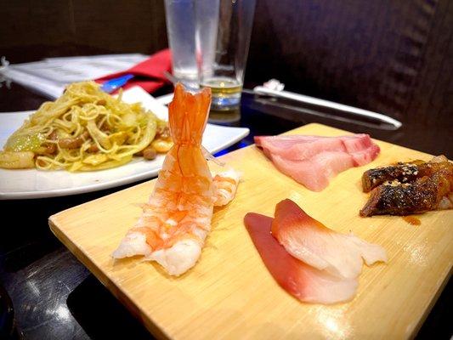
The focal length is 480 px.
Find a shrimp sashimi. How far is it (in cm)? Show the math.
Position in the image: (177, 193)
Endpoints: (165, 269), (204, 89)
Apparent size = √((204 - 165)² + (269 - 89)²) = 184 px
Real size ≈ 7.8 cm
Depth = focal length · real size / apparent size = 480 · 7.8 / 184 = 20.3 cm
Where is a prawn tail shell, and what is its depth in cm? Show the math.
Position in the image: (189, 115)
Endpoints: (184, 143), (191, 93)
Apparent size = √((191 - 184)² + (143 - 93)²) = 50 px
Real size ≈ 2.1 cm
Depth = focal length · real size / apparent size = 480 · 2.1 / 50 = 20.2 cm
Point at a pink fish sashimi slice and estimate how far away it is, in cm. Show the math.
Position in the image: (317, 155)
Endpoints: (266, 155), (378, 153)
Apparent size = √((378 - 266)² + (155 - 153)²) = 112 px
Real size ≈ 6.3 cm
Depth = focal length · real size / apparent size = 480 · 6.3 / 112 = 27.0 cm
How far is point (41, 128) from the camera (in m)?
0.285
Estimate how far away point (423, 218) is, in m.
0.223
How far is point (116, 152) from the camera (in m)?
0.278
